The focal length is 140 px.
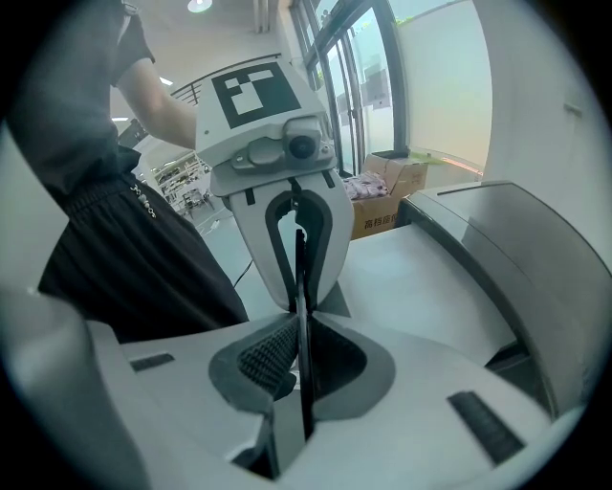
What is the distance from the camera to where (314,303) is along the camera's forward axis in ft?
0.39

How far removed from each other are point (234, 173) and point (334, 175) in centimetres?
9.1

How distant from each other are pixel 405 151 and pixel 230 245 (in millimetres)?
2282

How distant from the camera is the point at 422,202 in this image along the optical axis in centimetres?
15.1

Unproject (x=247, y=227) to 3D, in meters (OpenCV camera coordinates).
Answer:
(-0.050, -0.013, 0.117)

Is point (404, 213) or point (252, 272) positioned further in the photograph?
point (252, 272)

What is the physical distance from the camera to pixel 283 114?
97 mm

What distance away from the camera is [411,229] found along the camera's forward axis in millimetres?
163

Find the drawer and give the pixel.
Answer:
[531, 254]

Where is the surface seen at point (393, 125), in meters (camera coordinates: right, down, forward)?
(0.854, -1.135, 1.043)

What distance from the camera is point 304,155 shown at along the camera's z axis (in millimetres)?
110

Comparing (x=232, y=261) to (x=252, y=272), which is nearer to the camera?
(x=252, y=272)

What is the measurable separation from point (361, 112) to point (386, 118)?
450 millimetres

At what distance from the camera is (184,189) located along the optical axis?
8.640 feet

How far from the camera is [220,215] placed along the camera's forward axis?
2443mm

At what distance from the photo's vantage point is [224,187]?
4.53 inches

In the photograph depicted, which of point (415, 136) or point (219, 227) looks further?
point (219, 227)

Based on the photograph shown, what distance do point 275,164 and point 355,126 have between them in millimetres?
2231
